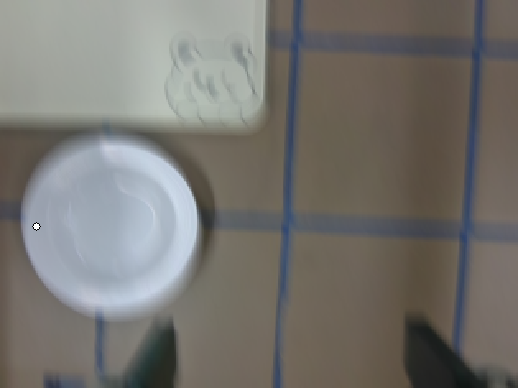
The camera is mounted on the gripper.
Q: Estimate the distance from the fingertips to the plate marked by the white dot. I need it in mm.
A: ~434 mm
